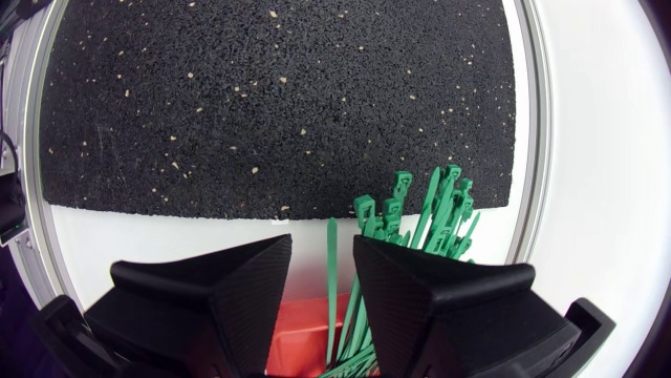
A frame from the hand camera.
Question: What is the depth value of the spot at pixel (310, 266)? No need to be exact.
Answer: about 0.21 m

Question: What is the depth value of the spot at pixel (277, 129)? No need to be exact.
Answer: about 0.17 m

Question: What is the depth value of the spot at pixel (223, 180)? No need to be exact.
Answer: about 0.17 m

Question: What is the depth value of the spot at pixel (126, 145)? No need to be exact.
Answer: about 0.14 m

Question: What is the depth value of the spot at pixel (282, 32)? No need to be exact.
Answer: about 0.16 m

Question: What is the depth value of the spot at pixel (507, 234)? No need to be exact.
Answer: about 0.31 m

